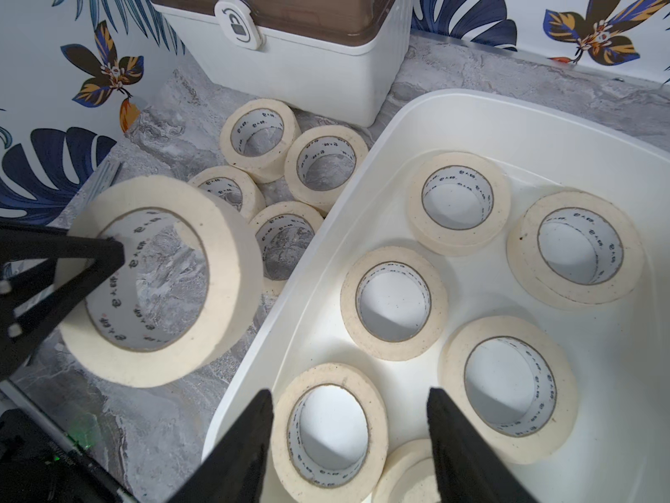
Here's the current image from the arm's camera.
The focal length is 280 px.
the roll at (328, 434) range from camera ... 30.1 centimeters.
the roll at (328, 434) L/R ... Left.
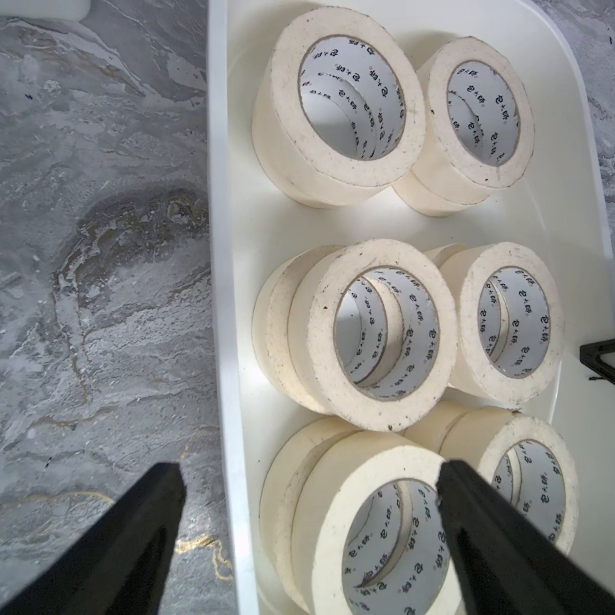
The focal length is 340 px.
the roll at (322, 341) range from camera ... 19.3 centimeters.
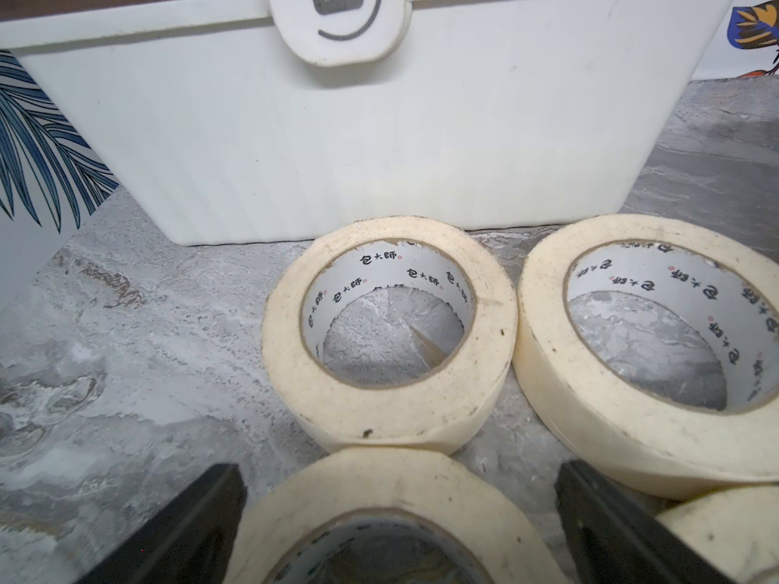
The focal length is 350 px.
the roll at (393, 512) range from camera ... 10.7 centimeters.
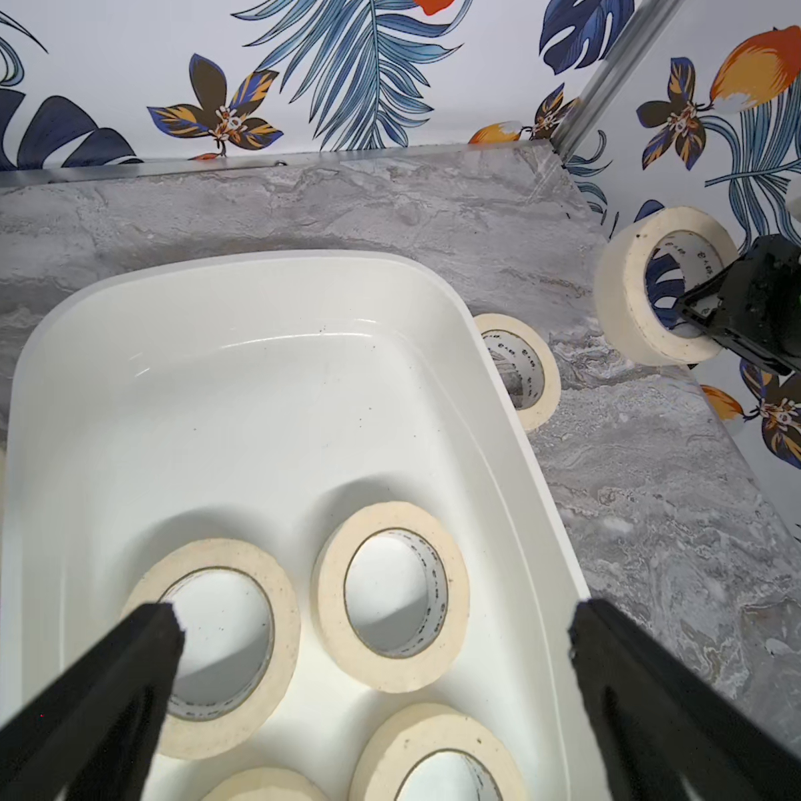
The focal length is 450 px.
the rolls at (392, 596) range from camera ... 35.5 centimeters.
